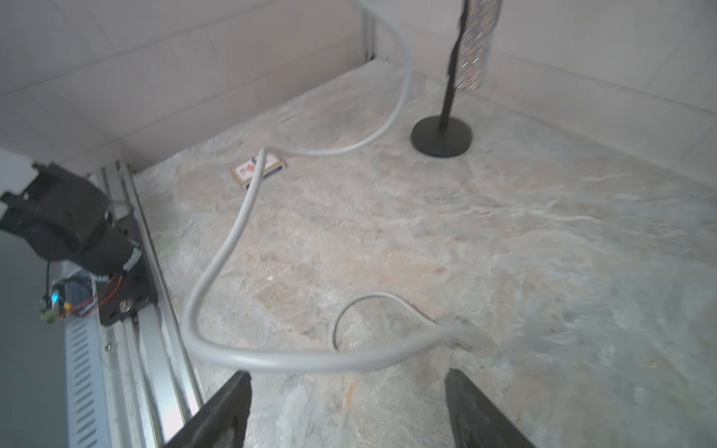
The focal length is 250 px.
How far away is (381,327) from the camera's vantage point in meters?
0.310

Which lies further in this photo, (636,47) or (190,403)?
(636,47)

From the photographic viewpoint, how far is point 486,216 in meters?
0.387

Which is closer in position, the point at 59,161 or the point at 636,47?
the point at 636,47

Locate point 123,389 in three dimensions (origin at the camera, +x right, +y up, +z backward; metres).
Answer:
(-0.266, -0.169, -0.296)

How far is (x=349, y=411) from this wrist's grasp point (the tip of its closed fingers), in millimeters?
209

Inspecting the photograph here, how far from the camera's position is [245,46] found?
602 millimetres

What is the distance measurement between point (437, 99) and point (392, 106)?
0.353ft

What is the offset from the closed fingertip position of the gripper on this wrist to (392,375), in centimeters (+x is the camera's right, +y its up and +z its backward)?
(4.9, -9.4, -18.5)

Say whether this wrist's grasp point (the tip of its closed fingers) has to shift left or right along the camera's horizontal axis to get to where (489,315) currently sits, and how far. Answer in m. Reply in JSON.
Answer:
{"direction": "right", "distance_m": 0.170}

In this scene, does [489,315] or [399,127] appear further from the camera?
[399,127]

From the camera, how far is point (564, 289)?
1.023 feet

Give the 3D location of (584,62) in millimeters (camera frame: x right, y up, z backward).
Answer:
(398, 273, -424)

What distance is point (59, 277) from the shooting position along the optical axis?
1.305 feet

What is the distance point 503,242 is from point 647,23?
1.149 feet

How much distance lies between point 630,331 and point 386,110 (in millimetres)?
532

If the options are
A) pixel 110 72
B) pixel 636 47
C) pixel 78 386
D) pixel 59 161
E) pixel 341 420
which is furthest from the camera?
pixel 59 161

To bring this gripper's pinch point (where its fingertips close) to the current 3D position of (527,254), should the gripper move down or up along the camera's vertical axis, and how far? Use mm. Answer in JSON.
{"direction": "up", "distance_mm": 28}

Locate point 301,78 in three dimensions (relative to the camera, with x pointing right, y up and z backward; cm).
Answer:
(-13.4, 42.4, -72.4)

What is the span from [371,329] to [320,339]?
0.063 metres

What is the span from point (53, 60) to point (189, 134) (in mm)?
233

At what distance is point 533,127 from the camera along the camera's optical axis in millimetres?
495

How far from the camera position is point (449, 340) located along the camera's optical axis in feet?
0.964

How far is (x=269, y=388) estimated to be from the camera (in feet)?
0.938

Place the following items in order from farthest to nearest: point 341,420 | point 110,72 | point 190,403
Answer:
point 110,72 > point 190,403 > point 341,420

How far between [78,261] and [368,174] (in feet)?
1.461

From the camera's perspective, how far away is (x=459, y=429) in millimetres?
82
